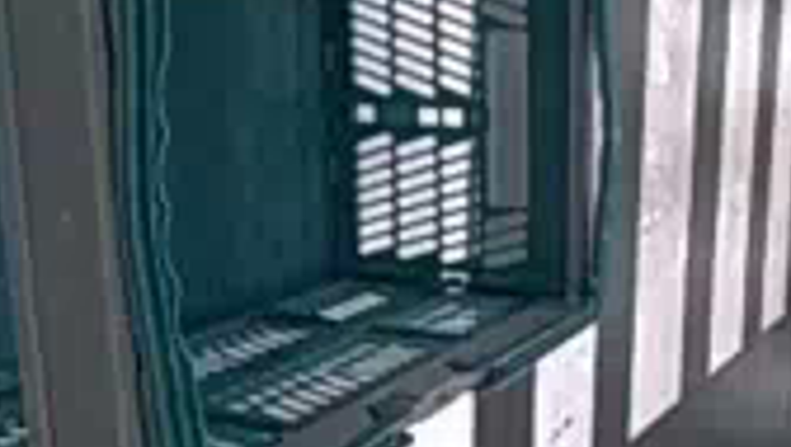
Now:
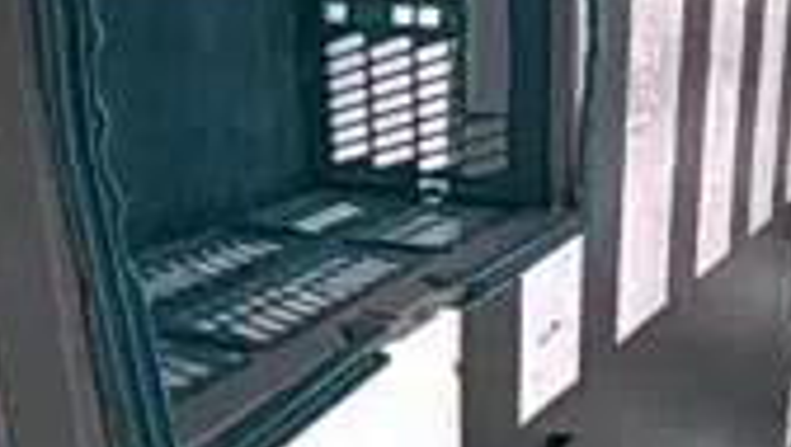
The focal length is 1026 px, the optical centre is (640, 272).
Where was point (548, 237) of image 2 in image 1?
[566, 324]
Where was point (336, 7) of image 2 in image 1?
[365, 108]
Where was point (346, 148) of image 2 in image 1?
[372, 240]
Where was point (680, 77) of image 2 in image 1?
[692, 175]
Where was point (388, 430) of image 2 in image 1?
out of view
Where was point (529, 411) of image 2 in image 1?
out of view
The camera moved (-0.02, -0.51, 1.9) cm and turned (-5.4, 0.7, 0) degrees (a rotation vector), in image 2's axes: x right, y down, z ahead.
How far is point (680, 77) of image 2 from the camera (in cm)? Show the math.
Match in image 1: (692, 175)
Lens distortion: small
Without the rotation = (692, 175) rotated by (5.4, -0.7, 0) degrees = (680, 76)
Disparity in y = 76 - 77 = -1 px, too small to triangulate
Estimated depth: about 370.8 cm
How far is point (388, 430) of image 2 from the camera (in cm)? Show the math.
Match in image 1: out of view, so can't triangulate
Estimated depth: about 65.6 cm
